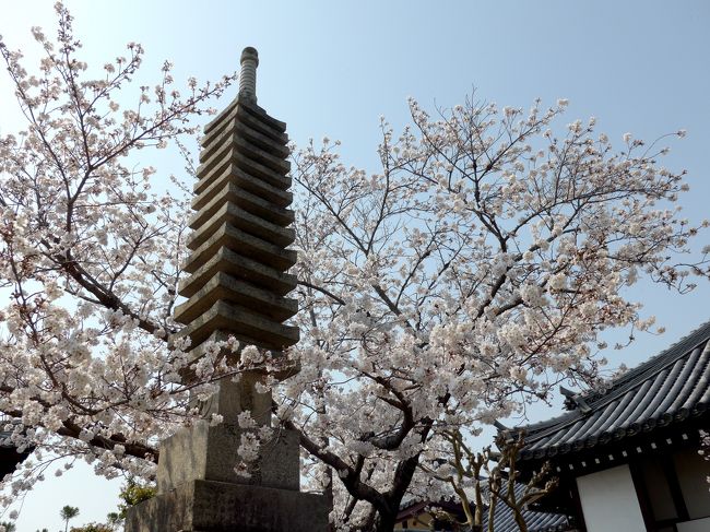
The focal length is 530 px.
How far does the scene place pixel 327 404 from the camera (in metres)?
8.07

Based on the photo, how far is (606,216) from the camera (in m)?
9.12

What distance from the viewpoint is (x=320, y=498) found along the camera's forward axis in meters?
4.50

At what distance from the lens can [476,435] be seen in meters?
7.20

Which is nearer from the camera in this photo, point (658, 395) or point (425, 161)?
point (658, 395)

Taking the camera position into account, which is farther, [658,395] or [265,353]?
[658,395]

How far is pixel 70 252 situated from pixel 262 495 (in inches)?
147

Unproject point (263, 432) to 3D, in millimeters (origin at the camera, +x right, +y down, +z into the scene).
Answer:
(-782, 1424, 4551)

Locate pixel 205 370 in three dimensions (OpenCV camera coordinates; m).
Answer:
(-1.29, 0.91, 4.60)

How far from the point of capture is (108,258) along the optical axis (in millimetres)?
7059

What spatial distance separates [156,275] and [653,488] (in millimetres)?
8622

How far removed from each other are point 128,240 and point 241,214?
10.0ft

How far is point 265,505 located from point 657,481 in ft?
23.5

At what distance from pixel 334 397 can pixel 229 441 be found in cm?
368

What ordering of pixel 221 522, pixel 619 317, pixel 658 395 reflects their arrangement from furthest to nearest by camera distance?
pixel 658 395 > pixel 619 317 > pixel 221 522

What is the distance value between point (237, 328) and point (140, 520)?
1.75m

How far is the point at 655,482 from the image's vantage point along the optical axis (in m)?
8.48

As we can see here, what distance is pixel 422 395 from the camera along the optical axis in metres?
6.09

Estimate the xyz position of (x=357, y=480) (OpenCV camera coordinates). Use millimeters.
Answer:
(36, 2819, 6988)

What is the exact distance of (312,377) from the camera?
574 centimetres

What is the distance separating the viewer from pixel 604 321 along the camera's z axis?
263 inches

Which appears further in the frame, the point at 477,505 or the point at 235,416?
the point at 477,505

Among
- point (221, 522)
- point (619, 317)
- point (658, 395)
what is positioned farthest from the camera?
point (658, 395)
